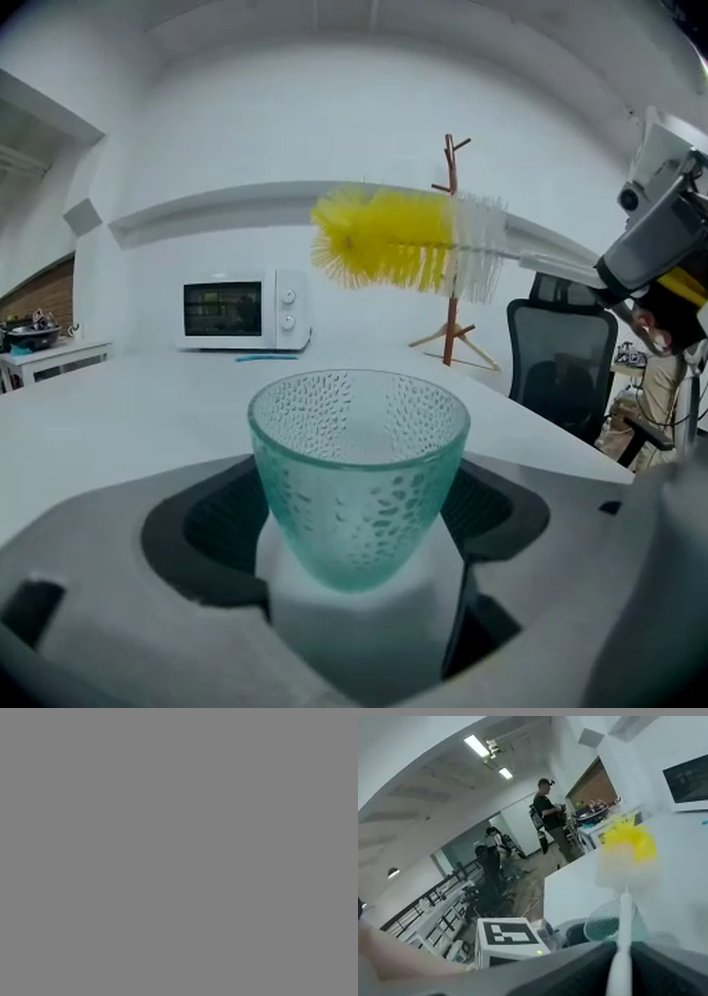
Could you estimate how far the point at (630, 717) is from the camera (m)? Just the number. 1.18
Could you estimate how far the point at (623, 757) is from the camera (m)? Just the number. 1.51
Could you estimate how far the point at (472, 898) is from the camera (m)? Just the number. 2.99
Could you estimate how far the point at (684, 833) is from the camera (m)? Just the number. 0.46
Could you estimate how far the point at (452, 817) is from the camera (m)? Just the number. 5.95
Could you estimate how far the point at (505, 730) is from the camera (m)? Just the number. 3.46
